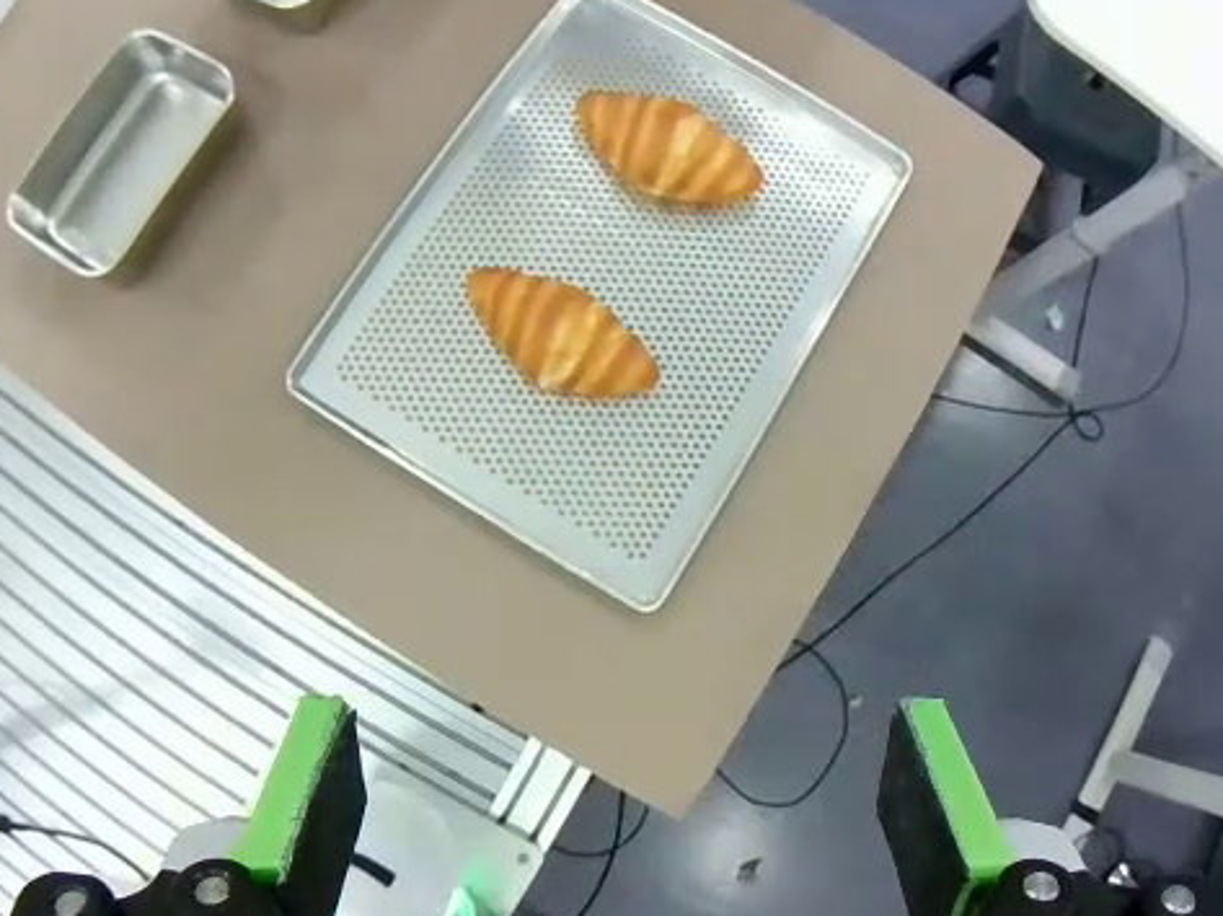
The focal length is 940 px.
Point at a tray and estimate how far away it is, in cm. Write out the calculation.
Pixel: (650, 459)
Opposite edges: (428, 171), (787, 392)
Apparent size = sqrt((787 - 428)**2 + (392 - 171)**2) = 422 px
True size ~ 31.1 cm
Depth = focal length * true size / apparent size = 940 * 31.1 / 422 = 69.3 cm
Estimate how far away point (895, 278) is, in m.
0.69
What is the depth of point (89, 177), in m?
0.64
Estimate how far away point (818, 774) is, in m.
1.55
